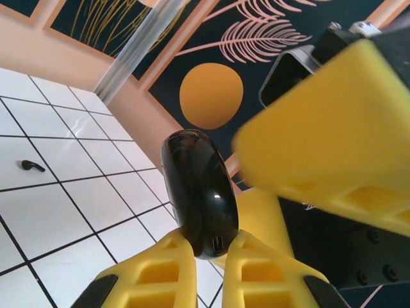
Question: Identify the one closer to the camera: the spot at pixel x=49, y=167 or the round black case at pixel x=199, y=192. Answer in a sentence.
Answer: Between the round black case at pixel x=199, y=192 and the spot at pixel x=49, y=167, the nearer to the camera turns out to be the round black case at pixel x=199, y=192.

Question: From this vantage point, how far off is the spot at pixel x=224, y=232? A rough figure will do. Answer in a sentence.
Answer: Relative to the camera, the spot at pixel x=224, y=232 sits at a depth of 8 centimetres.

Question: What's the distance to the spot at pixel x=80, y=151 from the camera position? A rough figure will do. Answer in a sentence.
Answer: The z-distance from the camera to the spot at pixel x=80, y=151 is 49 centimetres.

